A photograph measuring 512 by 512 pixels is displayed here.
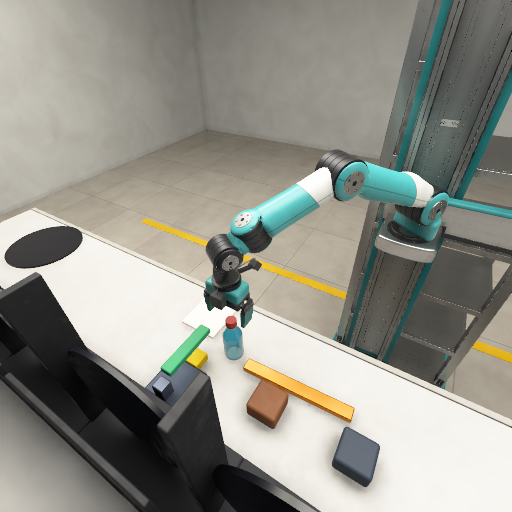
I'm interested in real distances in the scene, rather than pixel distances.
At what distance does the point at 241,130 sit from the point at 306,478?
496.6 centimetres

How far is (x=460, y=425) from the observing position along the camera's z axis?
2.358 ft

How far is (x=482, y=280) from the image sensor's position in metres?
1.257

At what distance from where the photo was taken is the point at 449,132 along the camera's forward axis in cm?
87.0

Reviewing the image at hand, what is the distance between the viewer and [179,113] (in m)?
4.616

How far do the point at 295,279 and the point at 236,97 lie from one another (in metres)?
3.608

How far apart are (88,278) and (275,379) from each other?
81.5 cm

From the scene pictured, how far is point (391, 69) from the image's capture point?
343.5 centimetres

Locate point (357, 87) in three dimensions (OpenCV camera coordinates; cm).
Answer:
(125.7, -208.6, 370.9)

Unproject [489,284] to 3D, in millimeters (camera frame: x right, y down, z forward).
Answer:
(966, 118, 1239)

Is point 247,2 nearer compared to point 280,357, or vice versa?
point 280,357

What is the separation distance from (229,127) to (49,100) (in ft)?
8.523

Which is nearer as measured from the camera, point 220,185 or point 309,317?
point 309,317

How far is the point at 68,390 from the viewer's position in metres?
0.593

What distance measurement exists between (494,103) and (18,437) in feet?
4.696

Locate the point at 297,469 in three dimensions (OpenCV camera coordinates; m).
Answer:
(0.091, 0.466, 0.655)

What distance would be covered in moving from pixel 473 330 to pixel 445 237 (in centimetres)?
46.9

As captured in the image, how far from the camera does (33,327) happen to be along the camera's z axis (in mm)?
492

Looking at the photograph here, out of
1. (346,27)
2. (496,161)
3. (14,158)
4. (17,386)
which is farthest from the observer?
(346,27)

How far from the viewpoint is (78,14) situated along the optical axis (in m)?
3.072

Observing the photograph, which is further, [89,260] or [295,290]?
[295,290]

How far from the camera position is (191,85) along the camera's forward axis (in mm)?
4647

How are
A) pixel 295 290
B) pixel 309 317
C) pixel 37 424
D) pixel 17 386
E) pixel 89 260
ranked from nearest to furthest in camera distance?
pixel 17 386, pixel 37 424, pixel 89 260, pixel 309 317, pixel 295 290
